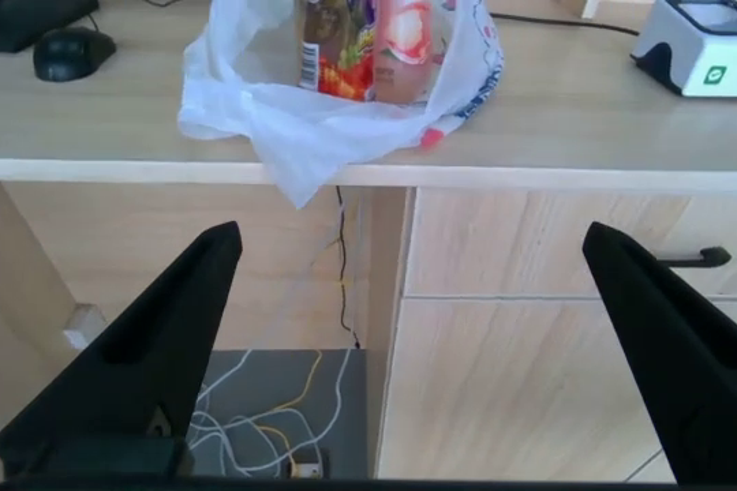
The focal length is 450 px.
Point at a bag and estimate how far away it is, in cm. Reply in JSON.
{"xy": [302, 123], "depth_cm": 28.1}
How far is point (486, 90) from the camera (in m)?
0.397
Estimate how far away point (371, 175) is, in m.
0.324
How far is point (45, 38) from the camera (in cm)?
40.7
